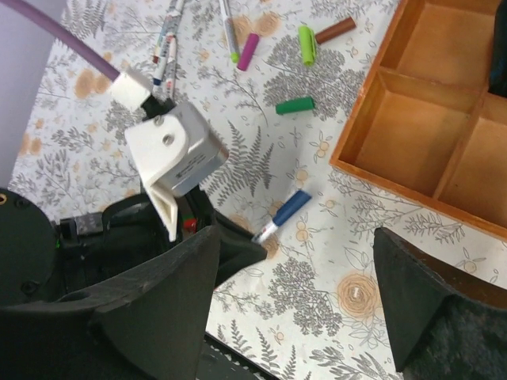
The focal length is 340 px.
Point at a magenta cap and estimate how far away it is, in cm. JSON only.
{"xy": [251, 43], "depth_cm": 38.8}
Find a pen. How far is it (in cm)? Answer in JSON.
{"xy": [300, 198], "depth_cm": 31.3}
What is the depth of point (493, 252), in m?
0.272
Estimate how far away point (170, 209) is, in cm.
19.3
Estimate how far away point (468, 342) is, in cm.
6.6
